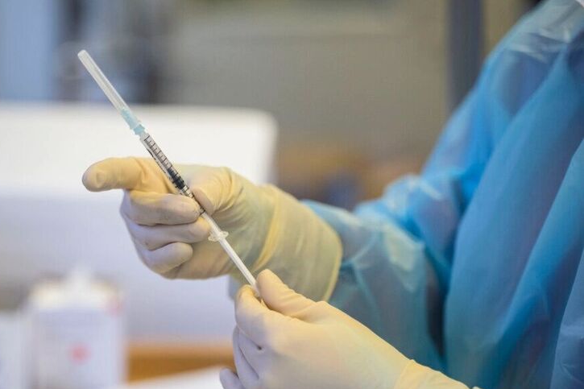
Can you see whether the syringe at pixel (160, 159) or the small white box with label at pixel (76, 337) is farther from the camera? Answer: small white box with label
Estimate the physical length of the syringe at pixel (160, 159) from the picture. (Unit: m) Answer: 0.20
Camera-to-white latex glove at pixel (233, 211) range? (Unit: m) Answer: 1.06
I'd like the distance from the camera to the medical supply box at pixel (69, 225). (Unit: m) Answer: 1.44
